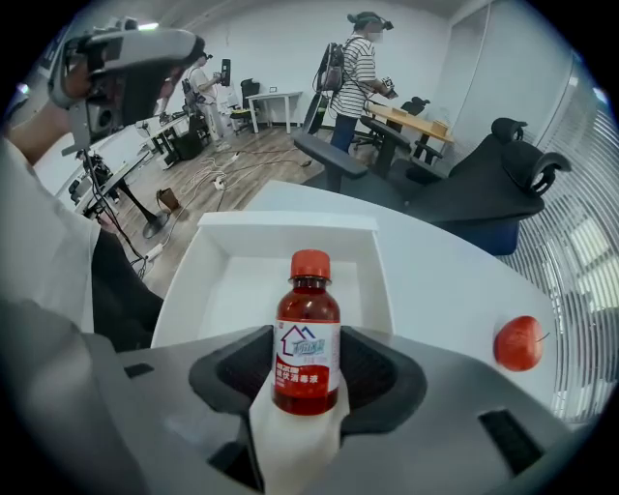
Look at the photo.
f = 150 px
Q1. The point at (x=334, y=291) is it farther from camera than the point at (x=190, y=192)? Write 1 for yes and 0 for no.
A1. 0

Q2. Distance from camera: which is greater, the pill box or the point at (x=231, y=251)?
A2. Not in this picture

Q3. What's the distance to the small bottle from the camera position (cm)? Digits only.
A3. 7.6

Q4. camera distance: the point at (x=440, y=286) less than the point at (x=273, y=165)? Write 1 for yes and 0 for no.
A4. 1

Q5. Find the white open box. Give the pixel, then the depth in cm.
A5. (x=291, y=223), 11.8 centimetres

